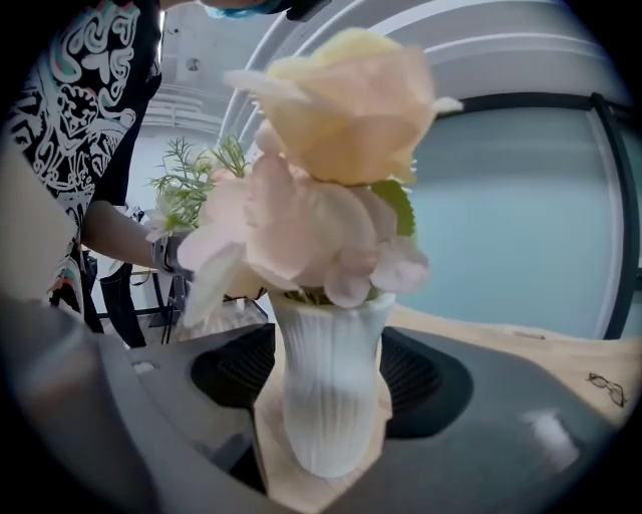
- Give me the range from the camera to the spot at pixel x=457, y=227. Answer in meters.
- 0.641 meters.
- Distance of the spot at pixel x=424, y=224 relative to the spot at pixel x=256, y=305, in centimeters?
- 232.9 centimeters.
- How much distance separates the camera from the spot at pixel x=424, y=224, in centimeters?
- 77.5 centimeters.
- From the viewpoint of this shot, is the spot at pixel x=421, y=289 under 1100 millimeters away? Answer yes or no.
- Yes.
